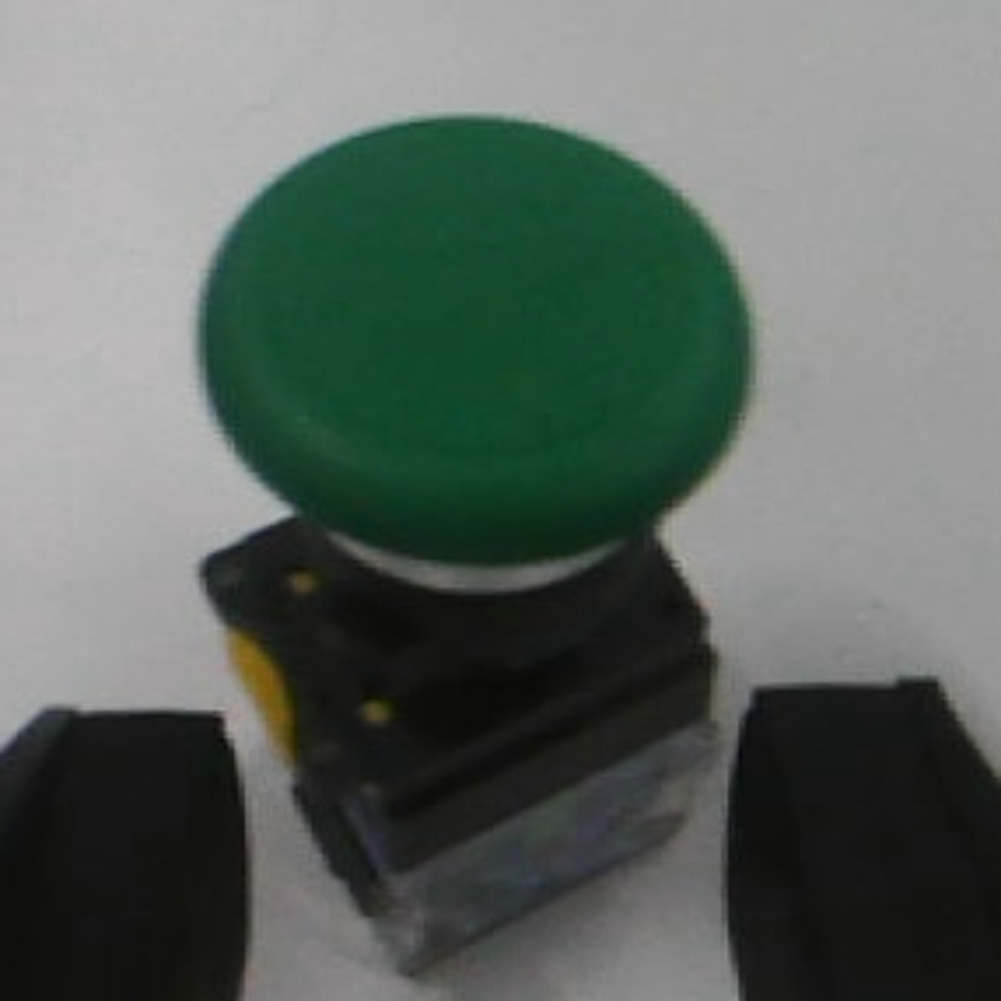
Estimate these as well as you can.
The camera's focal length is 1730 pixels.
- Please work out how wide the green button is. (Unit: cm)
- around 3.5 cm
